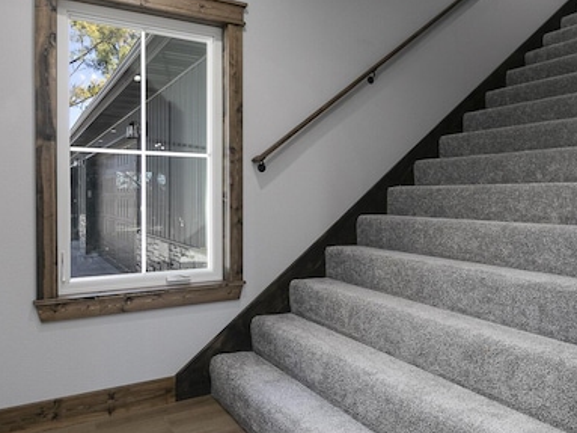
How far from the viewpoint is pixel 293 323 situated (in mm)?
2482

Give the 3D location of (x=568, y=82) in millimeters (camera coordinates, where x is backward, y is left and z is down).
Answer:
(-3152, -1770, -858)

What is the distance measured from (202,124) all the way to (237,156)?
0.82 ft

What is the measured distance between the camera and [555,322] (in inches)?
64.9

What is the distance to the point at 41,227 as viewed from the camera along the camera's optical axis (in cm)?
204

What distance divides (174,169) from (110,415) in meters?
1.17

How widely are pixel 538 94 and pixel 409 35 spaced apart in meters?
0.94

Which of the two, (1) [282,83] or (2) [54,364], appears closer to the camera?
(2) [54,364]

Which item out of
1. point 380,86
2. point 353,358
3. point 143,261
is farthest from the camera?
point 380,86

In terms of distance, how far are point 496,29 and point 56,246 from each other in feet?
11.0

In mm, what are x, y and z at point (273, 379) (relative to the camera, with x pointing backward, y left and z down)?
(-2224, 72, 714)

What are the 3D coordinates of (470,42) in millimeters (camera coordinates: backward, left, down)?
(-3480, -1293, -1240)

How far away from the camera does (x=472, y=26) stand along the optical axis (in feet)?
11.4

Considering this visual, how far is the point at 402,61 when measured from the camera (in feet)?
10.3

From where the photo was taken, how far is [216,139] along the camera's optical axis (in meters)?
2.51

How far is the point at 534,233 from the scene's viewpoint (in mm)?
1944

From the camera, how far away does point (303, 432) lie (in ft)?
5.86

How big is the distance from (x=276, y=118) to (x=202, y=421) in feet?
5.03

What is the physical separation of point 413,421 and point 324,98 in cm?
179

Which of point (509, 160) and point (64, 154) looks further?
point (509, 160)

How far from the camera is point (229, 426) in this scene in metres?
2.19

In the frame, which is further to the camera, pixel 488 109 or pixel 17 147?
pixel 488 109

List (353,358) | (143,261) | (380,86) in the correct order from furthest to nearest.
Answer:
(380,86) → (143,261) → (353,358)
